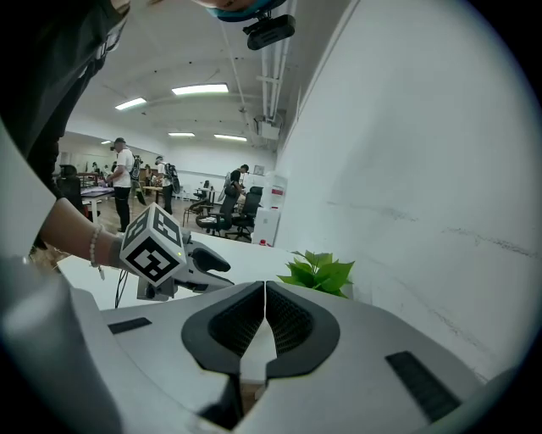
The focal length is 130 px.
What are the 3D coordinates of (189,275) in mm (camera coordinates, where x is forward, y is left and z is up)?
(164, 124, -89)

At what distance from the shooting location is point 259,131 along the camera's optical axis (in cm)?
363.2

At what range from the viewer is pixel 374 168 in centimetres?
25.6

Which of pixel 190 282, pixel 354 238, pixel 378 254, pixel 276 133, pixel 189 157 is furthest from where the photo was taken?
pixel 189 157

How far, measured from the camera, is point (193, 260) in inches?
7.44

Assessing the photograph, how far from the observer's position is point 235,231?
272.4 centimetres

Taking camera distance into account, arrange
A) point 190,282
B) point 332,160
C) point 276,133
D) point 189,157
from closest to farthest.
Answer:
1. point 190,282
2. point 332,160
3. point 276,133
4. point 189,157

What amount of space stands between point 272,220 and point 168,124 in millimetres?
6006

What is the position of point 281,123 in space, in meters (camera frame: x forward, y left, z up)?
(3.124, -0.292, 2.626)

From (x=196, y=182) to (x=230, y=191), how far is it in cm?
340.3

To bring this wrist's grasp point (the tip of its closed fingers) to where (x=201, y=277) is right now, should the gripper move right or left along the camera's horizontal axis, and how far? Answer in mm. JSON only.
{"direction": "left", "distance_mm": 104}

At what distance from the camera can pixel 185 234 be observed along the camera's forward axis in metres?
0.19

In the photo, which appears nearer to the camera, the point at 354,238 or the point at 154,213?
the point at 154,213

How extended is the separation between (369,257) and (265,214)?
1.45 m

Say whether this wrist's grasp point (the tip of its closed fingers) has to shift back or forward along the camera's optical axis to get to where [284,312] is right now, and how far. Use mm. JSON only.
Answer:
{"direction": "back", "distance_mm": 32}

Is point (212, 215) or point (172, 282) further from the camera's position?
point (212, 215)

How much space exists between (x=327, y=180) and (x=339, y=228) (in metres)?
0.25

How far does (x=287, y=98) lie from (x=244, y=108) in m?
1.10

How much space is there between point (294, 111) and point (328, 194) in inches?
97.67

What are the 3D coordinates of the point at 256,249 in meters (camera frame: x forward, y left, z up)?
(0.703, 0.085, -0.189)

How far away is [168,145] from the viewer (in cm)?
429.6

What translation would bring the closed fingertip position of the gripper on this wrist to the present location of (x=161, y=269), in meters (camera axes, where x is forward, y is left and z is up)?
(0.023, 0.138, -0.018)

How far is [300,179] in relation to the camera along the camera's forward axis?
101.8cm

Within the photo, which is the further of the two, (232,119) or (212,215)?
(232,119)

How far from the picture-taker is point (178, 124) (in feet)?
12.24

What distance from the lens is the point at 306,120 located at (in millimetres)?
1068

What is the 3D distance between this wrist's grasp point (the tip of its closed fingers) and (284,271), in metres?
0.46
